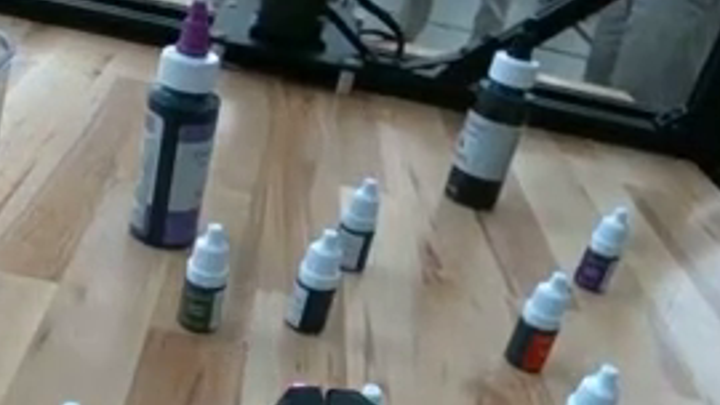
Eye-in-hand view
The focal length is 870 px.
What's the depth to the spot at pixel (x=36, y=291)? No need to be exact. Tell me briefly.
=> From the lens, the spot at pixel (x=36, y=291) is about 36 centimeters away.
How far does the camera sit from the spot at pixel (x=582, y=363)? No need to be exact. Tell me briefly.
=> The range from the camera to the spot at pixel (x=582, y=363) is 43 centimeters.
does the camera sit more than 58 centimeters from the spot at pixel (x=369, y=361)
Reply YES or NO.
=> NO
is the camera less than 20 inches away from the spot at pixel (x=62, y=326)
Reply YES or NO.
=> YES
